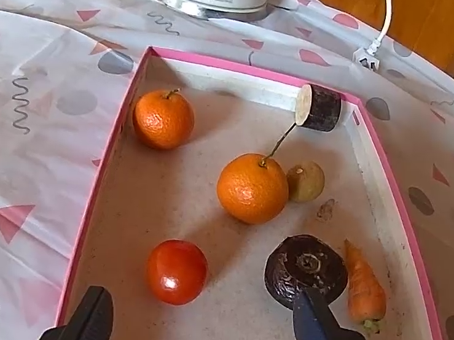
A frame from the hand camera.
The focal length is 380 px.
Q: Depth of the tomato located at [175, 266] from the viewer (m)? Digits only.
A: 0.167
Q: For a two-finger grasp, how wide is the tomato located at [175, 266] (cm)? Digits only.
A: 2.8
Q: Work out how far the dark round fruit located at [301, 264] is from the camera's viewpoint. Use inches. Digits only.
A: 7.2
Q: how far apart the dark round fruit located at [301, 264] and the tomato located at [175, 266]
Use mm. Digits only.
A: 64
